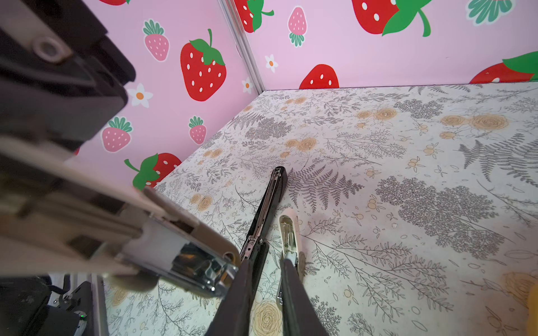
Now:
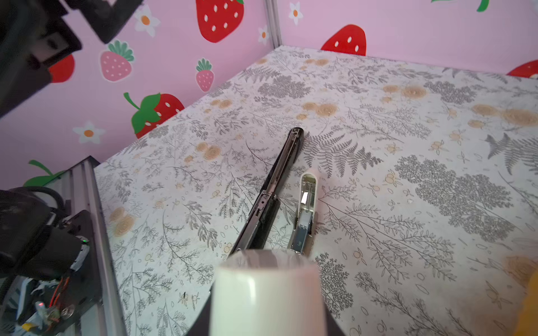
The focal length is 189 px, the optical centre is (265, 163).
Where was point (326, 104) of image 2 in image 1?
[306, 139]
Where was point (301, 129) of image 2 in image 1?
[282, 168]
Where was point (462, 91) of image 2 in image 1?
[429, 105]
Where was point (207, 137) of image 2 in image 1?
[200, 188]
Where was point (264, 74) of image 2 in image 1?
[250, 120]
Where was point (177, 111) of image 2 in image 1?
[175, 166]
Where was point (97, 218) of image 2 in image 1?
[97, 288]
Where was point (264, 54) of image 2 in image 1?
[249, 101]
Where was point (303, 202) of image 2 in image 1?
[287, 243]
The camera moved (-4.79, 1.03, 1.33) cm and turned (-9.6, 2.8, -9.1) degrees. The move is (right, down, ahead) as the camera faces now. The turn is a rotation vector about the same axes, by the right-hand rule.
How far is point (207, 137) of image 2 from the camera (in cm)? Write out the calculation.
Match in image 1: (200, 188)
Lens distortion: small
Corrected for the turn = (200, 188) rotated by (9.6, -2.8, 9.1) degrees = (189, 145)
Disparity in x = 189 − 207 = -18 px
Pixels from centre = 189 − 265 = -76 px
Depth = (focal length × move right − pixels from centre × move ahead) ÷ disparity = (189 × (-4.79) − (-76) × 1.33) ÷ (-18) = (-905.31 − (-101.08)) ÷ (-18) = -804.23 ÷ (-18) = 44.7 cm
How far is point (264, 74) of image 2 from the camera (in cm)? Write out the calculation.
Match in image 1: (250, 120)
Lens distortion: small, but non-square pixels can throw off triangulation
Depth ≈ 59.5 cm
